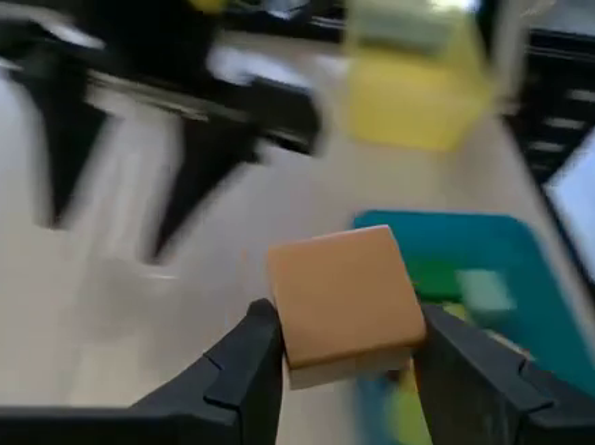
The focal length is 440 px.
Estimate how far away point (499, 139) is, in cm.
46.7
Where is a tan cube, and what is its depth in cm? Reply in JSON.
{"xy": [342, 290], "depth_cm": 9.7}
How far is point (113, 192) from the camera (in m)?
0.35
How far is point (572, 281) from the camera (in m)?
0.36
